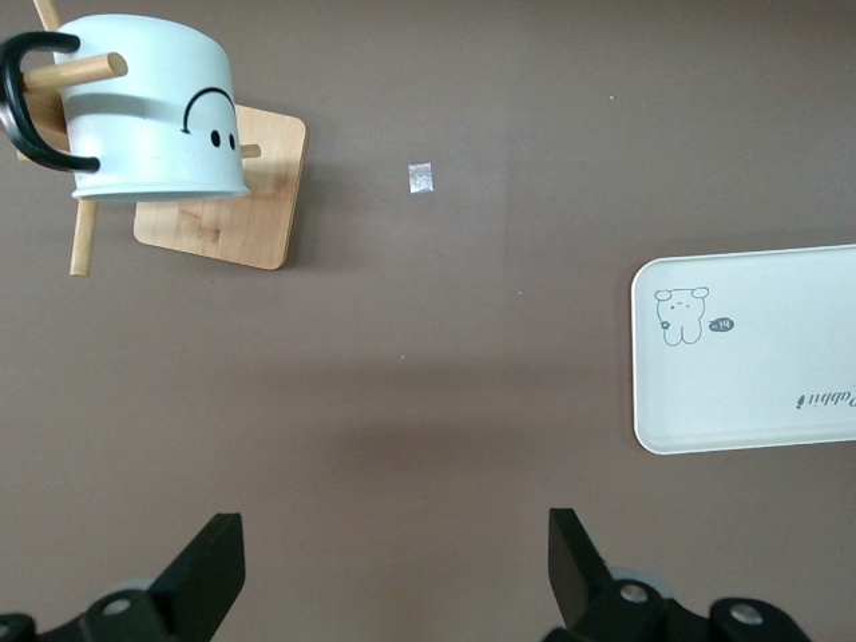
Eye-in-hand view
The gripper must shift which way to line up with the black loop handle, left or right? Answer: left
The gripper must shift which way to line up with the cup, left or right? Answer: left
Distance the end effector must still advance to come level with the black loop handle in m? A rough figure will do. Answer: approximately 0.11 m
How much more forward travel do the fingers need to be level with the cup in m? A rough figure will do. Answer: approximately 0.12 m
